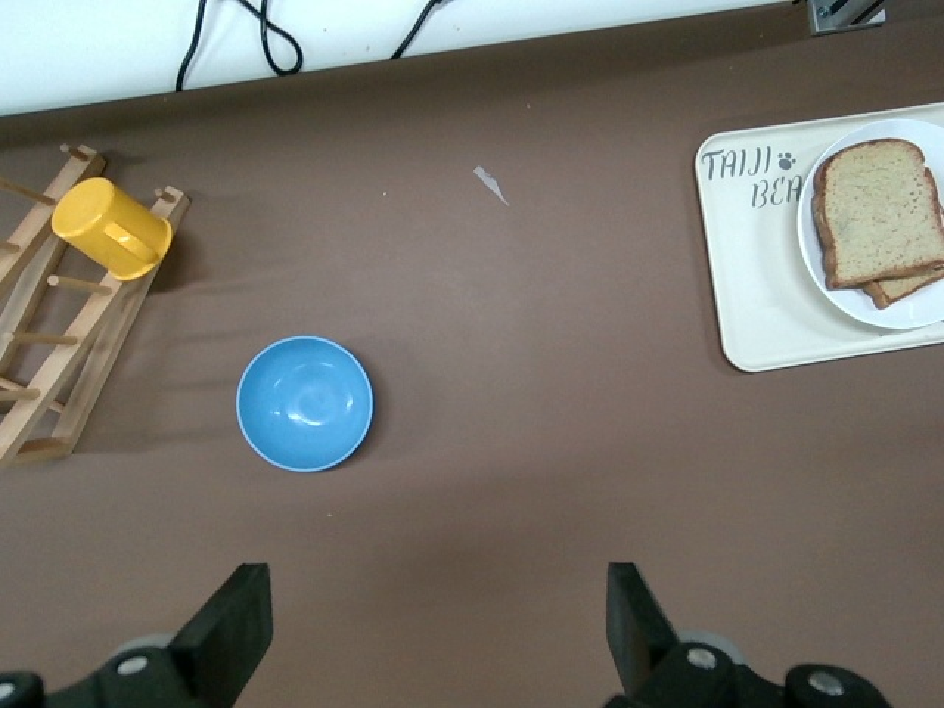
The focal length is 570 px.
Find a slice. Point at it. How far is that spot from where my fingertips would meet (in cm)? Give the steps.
Where the fingertips would meet: at (441, 576), depth ≈ 16.4 cm
Slice: at (876, 207), depth ≈ 57.2 cm
Ahead = object depth − fingertip depth = 57.2 − 16.4 = 40.8 cm
Right of the fingertips ≈ 41.4 cm
Down from the fingertips ≈ -21.7 cm
Distance = √(ahead² + right² + down²) = √(40.8² + 41.4² + (-21.7)²) = 62.0 cm
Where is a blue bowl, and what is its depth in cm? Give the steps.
Pixel: (303, 397)
Edges: (236, 404), (372, 404)
Span in pixels = 372 − 236 = 136 px
True span ≈ 13.4 cm
Distance = focal length × true span / span in pixels = 570 × 13.4 / 136 = 56.2 cm
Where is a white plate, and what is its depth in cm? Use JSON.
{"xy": [922, 309], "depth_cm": 63.0}
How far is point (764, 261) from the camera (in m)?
0.627
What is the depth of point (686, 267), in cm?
62.6
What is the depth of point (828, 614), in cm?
62.3
